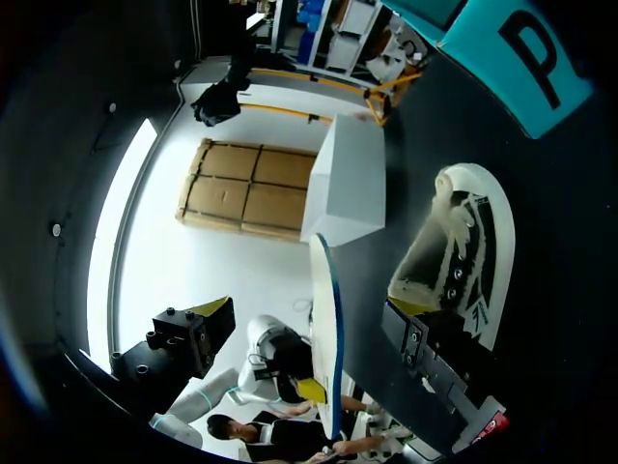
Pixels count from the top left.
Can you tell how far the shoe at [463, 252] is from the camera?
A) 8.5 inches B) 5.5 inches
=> B) 5.5 inches
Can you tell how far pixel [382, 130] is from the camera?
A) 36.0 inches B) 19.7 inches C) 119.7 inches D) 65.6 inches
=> B) 19.7 inches
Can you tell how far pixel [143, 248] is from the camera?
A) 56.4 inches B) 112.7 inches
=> A) 56.4 inches
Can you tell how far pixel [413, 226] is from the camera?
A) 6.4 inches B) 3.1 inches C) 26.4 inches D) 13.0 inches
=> D) 13.0 inches
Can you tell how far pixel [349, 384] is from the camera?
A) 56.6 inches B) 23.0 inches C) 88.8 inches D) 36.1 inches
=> A) 56.6 inches
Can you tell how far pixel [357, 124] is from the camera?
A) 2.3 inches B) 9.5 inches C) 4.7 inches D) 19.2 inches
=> D) 19.2 inches
